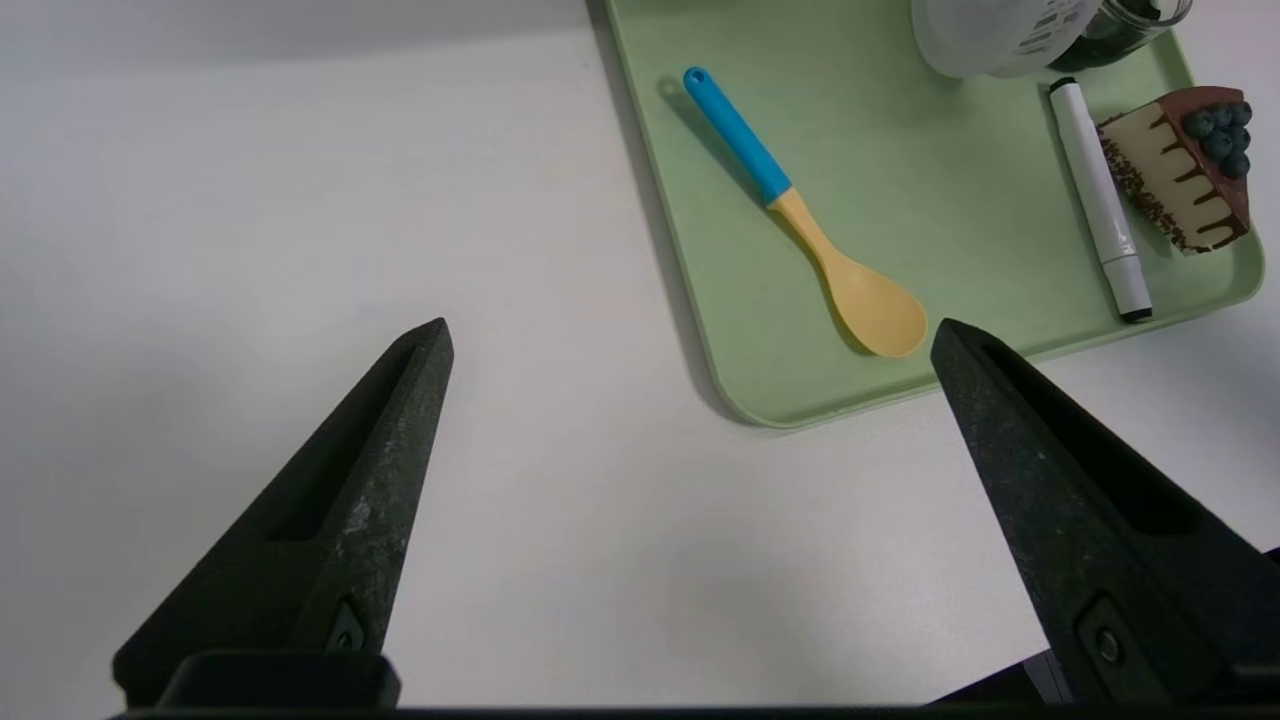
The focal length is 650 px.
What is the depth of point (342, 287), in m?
0.284
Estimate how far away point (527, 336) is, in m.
0.298
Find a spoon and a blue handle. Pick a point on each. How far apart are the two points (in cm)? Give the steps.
Spoon: at (882, 311), depth ~ 33.5 cm
Blue handle: at (771, 178), depth ~ 32.6 cm
Gap across the image ~ 9.0 cm
Depth gap = 33.5 - 32.6 = 0.9 cm
Distance = sqrt(gap across the image**2 + depth gap**2) = sqrt(9.0**2 + 0.9**2) = 9.0 cm
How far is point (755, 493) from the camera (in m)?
0.308
